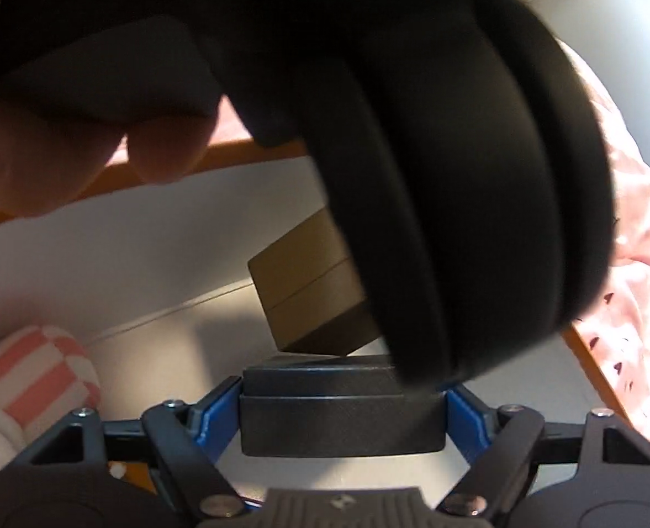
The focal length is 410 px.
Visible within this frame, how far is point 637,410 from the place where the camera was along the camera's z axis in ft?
1.037

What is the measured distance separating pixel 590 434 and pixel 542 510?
0.032 m

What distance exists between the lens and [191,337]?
0.696ft

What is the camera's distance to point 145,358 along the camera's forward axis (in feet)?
0.644

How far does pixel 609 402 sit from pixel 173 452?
0.204 m

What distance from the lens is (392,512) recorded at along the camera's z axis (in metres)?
0.052

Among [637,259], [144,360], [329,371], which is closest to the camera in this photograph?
[329,371]

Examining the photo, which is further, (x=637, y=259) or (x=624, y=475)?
(x=637, y=259)

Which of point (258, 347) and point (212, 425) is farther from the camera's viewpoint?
point (258, 347)

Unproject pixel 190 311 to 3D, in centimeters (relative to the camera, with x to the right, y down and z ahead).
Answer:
(-7.4, 2.5, 21.8)

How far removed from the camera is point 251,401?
0.123 m

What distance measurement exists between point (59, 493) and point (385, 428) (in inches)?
3.85

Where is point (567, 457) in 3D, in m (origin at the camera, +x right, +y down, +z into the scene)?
(0.056, 0.044, 0.076)

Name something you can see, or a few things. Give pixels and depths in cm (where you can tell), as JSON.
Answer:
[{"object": "brown box", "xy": [307, 292]}, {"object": "dark case", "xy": [341, 424], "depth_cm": 12.4}]

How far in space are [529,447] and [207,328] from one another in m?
0.181

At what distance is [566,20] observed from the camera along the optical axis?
148.8 centimetres

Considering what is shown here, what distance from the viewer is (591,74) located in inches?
35.86

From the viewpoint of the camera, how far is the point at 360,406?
0.124 metres
